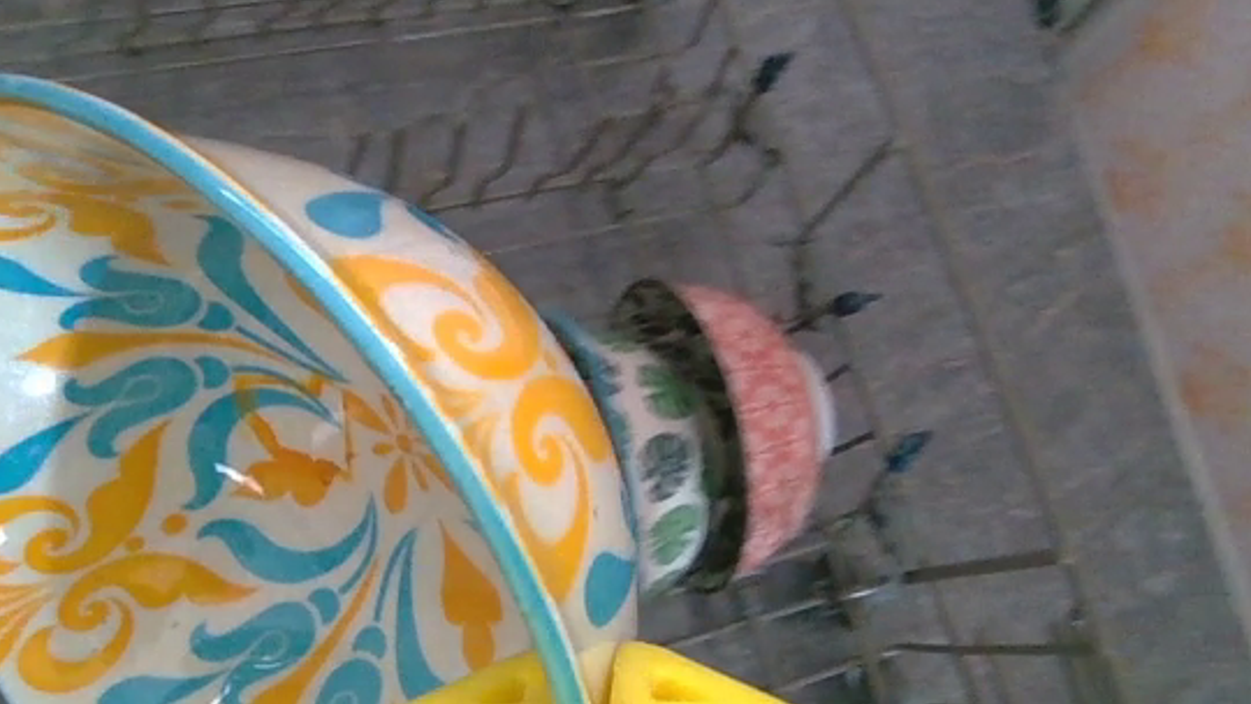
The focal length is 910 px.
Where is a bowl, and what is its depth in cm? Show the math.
Pixel: (656, 424)
Edges: (615, 334), (695, 559)
Size in pixels = √((695 − 615)² + (559 − 334)²) = 239 px
Actual size ≈ 8.1 cm
Distance = focal length × actual size / size in pixels = 910 × 8.1 / 239 = 30.8 cm
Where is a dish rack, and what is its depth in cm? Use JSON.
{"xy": [554, 82], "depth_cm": 48.2}
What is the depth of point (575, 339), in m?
0.302
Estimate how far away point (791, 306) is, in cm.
46.6
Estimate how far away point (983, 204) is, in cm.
51.1
